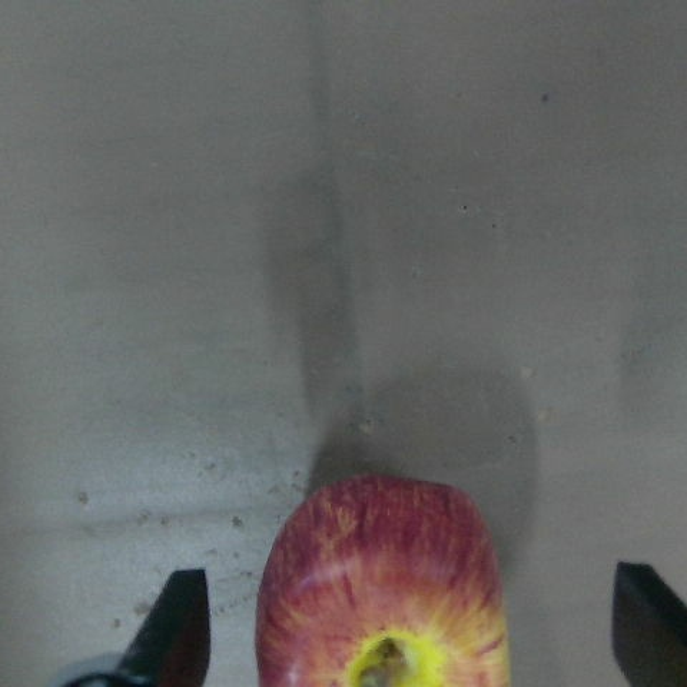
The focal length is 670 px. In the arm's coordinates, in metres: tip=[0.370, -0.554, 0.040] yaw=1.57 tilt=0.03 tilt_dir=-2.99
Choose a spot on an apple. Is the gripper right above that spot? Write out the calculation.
Apple: pixel (381, 586)
Where the gripper would land: (406, 583)
Error right in the picture ~ -0.006 m
Error up in the picture ~ 0.009 m
Picture right, in the arm's axes = (cos(yaw), sin(yaw)) = (cos(1.57), sin(1.57)) = (0.001, 1.000)
Picture up, in the arm's axes = (-sin(yaw), cos(yaw)) = (-1.000, 0.001)
Move = error right * picture right + error up * picture up = -0.006 * (0.001, 1.000) + 0.009 * (-1.000, 0.001) = (-0.009, -0.006) m
Goal = tip + move = (0.370, -0.554) + (-0.009, -0.006) = (0.361, -0.560) m
Length of the move = sqrt((-0.009)**2 + (-0.006)**2) = 0.011 m
Lined up (within 0.02 m)? 0.011 < 0.02, so yes
